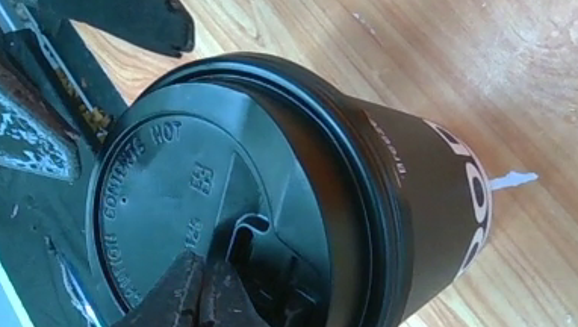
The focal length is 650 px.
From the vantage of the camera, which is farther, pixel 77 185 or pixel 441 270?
pixel 77 185

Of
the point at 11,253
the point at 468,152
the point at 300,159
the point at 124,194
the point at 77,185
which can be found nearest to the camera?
the point at 300,159

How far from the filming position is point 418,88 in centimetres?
24.8

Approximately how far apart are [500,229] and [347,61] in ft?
0.288

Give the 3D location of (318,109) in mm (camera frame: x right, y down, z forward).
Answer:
(6, -11, 139)

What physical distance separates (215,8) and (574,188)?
0.172 m

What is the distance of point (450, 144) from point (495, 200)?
0.138ft

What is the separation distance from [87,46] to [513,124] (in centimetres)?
23.4

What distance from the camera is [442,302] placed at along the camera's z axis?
0.245 m

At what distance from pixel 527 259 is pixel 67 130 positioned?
0.521 feet

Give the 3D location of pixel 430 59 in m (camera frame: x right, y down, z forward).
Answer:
(0.051, -0.038, 0.246)

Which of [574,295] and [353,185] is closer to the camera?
[353,185]

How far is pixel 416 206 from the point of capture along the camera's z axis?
0.491 feet

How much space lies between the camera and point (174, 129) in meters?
0.152

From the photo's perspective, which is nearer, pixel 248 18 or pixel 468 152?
pixel 468 152

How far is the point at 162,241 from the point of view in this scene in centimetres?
15.7

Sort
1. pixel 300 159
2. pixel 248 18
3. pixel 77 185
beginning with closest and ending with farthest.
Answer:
pixel 300 159, pixel 248 18, pixel 77 185

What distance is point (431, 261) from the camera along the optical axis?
161 millimetres

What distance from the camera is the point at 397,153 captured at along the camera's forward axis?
153 mm

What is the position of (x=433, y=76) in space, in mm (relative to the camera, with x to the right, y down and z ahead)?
(52, -32, 245)

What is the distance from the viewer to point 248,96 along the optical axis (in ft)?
0.453

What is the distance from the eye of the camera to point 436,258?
16.5cm

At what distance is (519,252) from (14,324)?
0.318 meters
